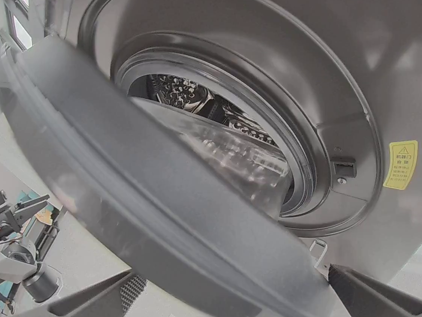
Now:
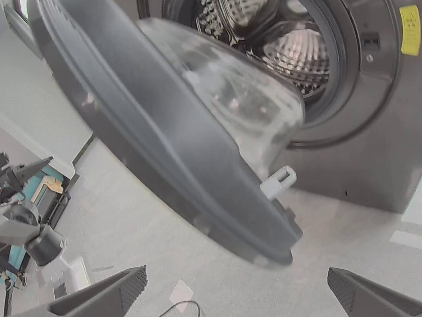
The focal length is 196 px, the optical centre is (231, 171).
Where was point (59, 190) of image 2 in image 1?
[48, 222]
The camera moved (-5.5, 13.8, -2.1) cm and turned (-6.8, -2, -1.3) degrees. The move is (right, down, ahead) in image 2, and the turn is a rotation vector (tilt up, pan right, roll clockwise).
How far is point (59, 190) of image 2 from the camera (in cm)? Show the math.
Match in image 1: (48, 222)
Lens distortion: too large to triangulate
Depth by eye ≈ 159.3 cm
